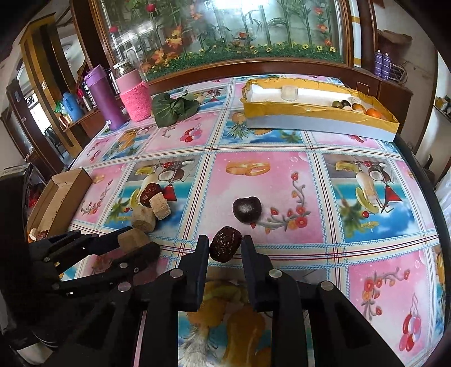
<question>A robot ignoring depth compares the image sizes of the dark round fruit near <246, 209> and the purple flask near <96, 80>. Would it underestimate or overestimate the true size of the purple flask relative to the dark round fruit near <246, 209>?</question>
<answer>underestimate</answer>
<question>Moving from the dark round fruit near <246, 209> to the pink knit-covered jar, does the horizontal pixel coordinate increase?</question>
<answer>no</answer>
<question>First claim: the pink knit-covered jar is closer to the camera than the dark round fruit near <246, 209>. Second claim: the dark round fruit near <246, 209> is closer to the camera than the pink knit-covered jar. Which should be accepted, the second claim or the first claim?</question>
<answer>the second claim</answer>
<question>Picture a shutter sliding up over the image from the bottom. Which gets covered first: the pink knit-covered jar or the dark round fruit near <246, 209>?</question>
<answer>the dark round fruit</answer>
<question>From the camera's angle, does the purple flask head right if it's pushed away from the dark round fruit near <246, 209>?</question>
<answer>no</answer>
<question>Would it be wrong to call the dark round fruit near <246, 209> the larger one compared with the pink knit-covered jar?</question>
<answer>yes</answer>
